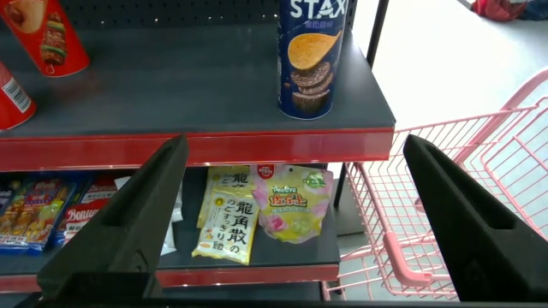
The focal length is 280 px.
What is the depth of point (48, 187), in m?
0.751
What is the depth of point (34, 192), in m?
0.742
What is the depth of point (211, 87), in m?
0.378
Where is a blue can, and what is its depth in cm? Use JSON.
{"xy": [311, 25], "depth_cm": 24.2}
